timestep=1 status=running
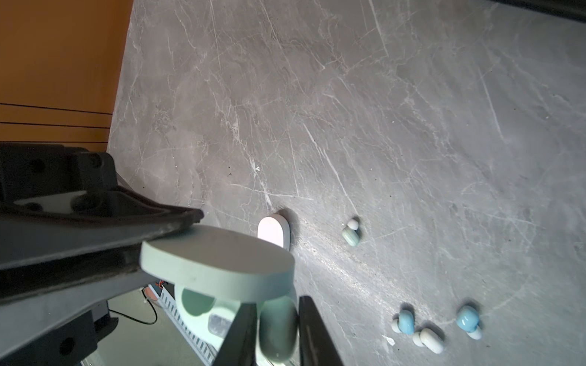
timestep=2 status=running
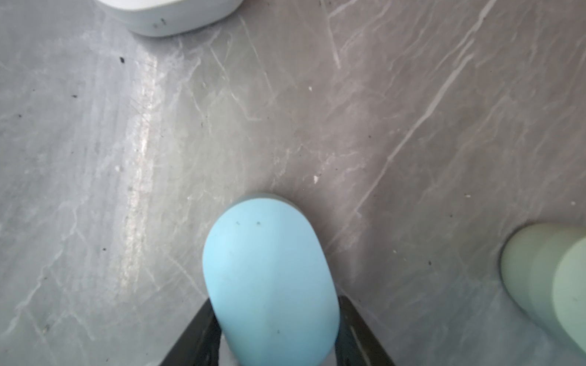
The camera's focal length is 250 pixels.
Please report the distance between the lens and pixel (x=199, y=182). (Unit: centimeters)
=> 10.2 centimetres
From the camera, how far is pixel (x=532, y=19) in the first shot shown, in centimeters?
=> 21.0 centimetres
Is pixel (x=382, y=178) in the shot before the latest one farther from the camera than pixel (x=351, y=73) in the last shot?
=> yes
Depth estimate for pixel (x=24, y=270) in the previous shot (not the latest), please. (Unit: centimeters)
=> 8.6 centimetres
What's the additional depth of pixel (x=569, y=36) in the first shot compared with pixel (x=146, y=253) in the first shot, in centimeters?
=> 12.1 centimetres
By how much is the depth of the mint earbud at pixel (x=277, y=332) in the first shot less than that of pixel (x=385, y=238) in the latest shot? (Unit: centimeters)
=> 2.5 centimetres
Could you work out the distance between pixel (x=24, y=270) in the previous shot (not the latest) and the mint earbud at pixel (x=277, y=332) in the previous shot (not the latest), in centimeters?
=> 9.4 centimetres
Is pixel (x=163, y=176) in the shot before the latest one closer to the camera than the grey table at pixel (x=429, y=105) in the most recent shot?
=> no
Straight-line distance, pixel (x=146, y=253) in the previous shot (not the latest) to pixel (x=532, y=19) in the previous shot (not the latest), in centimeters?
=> 31.4 centimetres
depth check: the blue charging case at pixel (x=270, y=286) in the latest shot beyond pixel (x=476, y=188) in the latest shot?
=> no
